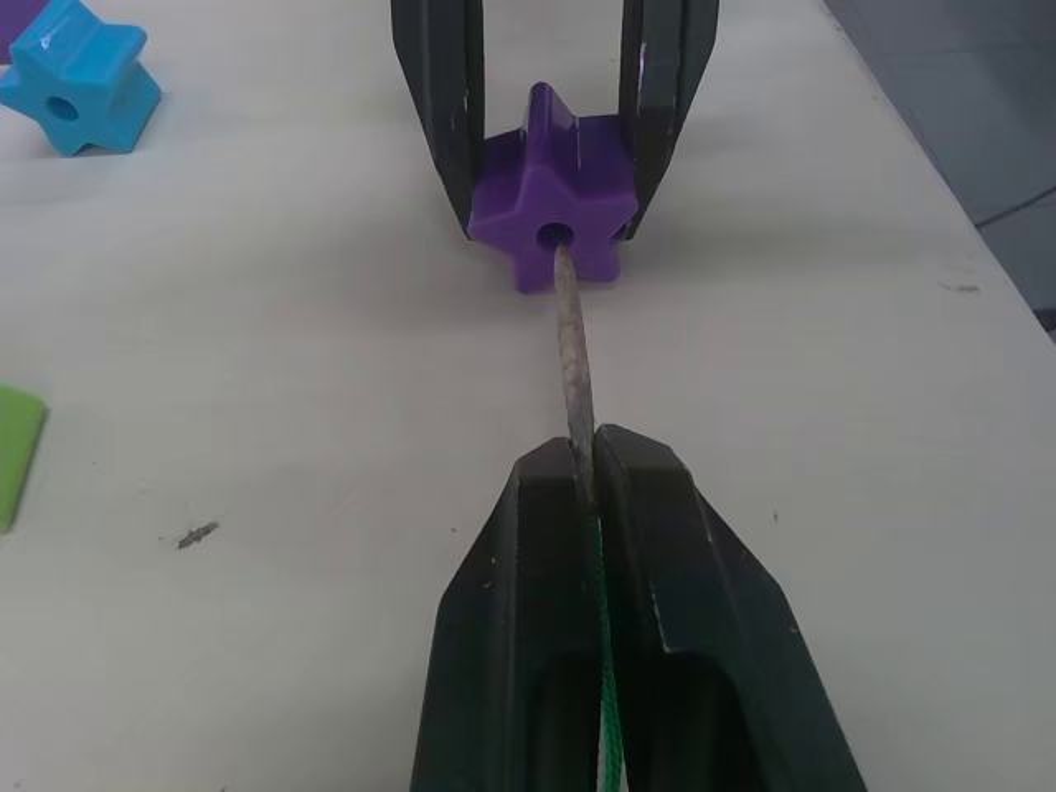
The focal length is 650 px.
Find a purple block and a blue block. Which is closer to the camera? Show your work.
Purple block: pixel (555, 185), depth ≈ 12.0 cm
Blue block: pixel (78, 81), depth ≈ 16.8 cm
Depths: 12.0 < 16.8
Closer to the camera: purple block
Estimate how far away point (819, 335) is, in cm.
13.0
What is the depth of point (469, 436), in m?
0.123
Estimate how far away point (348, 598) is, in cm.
10.9
